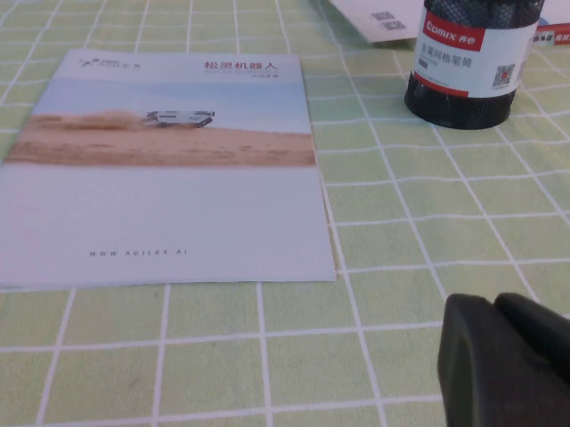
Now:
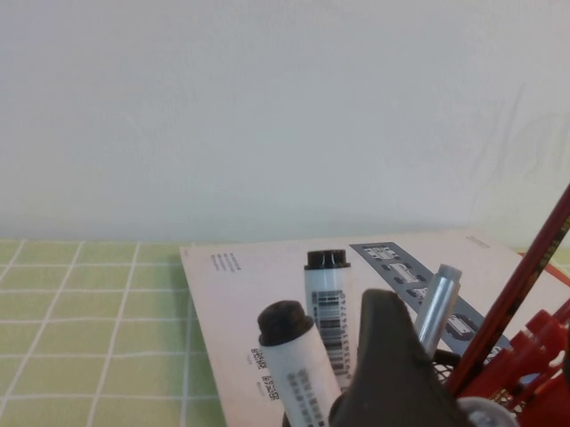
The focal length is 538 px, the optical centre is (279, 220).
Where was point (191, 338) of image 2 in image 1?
[326, 17]
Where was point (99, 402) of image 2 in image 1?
[286, 40]
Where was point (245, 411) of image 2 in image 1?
[374, 34]
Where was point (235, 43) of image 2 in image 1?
out of view
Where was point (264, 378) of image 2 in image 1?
[380, 24]
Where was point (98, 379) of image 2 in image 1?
[280, 32]
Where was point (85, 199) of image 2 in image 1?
out of view
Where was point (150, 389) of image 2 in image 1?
[312, 36]
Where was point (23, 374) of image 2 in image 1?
[237, 30]
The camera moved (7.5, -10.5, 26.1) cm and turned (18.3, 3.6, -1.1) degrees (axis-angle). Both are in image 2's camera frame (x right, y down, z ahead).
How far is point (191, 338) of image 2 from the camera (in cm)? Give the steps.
Same point in image 1: (326, 17)
Lens distortion: small
With the camera's turn undone = (326, 17) rotated by (-18.3, -3.6, 1.1) degrees = (292, 199)
Shift in y = 199 - 338 = -139 px
Pixels from centre = 199 - 220 = -21 px
Depth = (focal length * move down - pixels from centre * move ahead) / shift = (538 * (-10.5) - (-21) * 26.1) / (-139) = (-5649 - (-548.1)) / (-139) = -5100.9 / (-139) = 36.7 cm
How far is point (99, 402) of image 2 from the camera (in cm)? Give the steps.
Same point in image 1: (286, 40)
Lens distortion: small
With the camera's turn undone = (286, 40) rotated by (-18.3, -3.6, 1.1) degrees = (254, 218)
Shift in y = 218 - 402 = -184 px
Pixels from centre = 218 - 220 = -2 px
Depth = (focal length * move down - pixels from centre * move ahead) / shift = (538 * (-10.5) - (-2) * 26.1) / (-184) = (-5649 - (-52.2)) / (-184) = -5596.8 / (-184) = 30.4 cm
